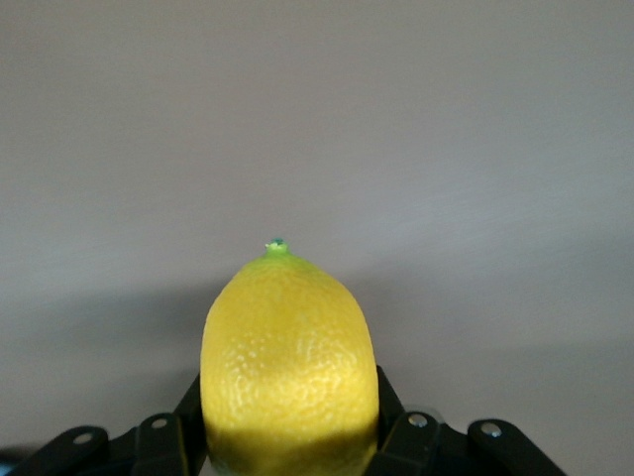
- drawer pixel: Not in the image.
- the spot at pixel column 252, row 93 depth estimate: 0.219m.
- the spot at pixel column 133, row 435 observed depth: 0.112m.
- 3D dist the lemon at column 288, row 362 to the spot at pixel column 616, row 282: 0.192m.
